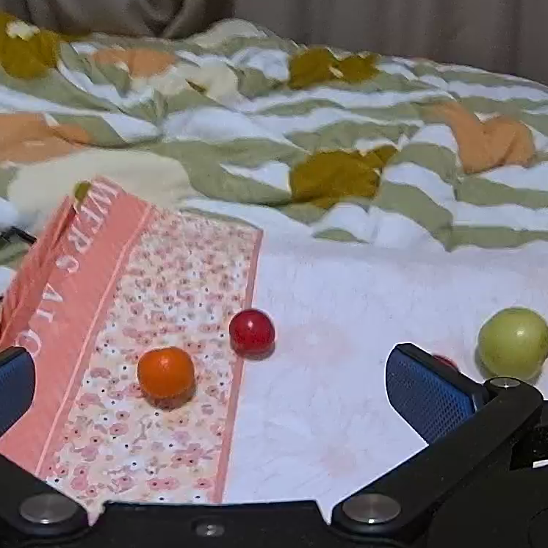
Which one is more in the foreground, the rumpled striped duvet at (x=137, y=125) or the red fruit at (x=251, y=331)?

The red fruit.

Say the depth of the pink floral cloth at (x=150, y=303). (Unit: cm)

Approx. 42.7 cm.

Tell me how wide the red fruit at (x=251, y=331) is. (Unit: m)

Approx. 0.033 m.

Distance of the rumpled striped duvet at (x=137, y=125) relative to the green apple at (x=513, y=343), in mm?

Approx. 810 mm.

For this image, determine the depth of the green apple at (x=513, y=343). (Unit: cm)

Approx. 32.9 cm.

